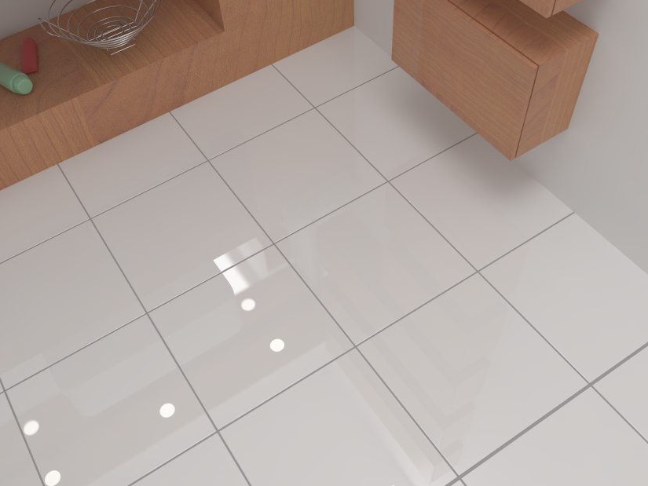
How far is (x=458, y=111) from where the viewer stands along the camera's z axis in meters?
1.57

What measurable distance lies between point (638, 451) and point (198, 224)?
106 centimetres

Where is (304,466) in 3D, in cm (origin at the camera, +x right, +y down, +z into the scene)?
(-4, 43, 132)

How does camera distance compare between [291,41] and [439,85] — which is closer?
[439,85]

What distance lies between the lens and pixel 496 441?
1.33 m

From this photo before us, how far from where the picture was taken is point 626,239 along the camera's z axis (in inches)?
61.0

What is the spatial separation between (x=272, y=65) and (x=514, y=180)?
776 millimetres

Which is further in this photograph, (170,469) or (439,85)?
(439,85)

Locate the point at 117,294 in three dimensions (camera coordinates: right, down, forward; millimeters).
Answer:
(-471, 118, 1572)

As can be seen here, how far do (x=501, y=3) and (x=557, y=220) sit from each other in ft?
1.70

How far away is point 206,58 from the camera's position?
188 cm

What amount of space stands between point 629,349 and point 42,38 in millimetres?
1651

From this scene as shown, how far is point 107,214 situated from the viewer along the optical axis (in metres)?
1.72

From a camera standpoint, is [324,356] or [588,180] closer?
[324,356]

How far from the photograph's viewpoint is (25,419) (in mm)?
1395

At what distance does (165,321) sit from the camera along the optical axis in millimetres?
1523

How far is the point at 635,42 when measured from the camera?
1.29m

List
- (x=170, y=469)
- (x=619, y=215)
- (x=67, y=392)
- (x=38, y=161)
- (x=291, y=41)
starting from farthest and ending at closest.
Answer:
(x=291, y=41) → (x=38, y=161) → (x=619, y=215) → (x=67, y=392) → (x=170, y=469)

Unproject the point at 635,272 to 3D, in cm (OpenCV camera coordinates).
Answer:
(68, 7, 155)

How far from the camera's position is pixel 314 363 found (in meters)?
1.45

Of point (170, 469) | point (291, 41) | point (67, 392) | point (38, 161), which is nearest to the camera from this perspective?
point (170, 469)

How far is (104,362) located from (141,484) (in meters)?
0.29

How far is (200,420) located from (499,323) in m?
0.65
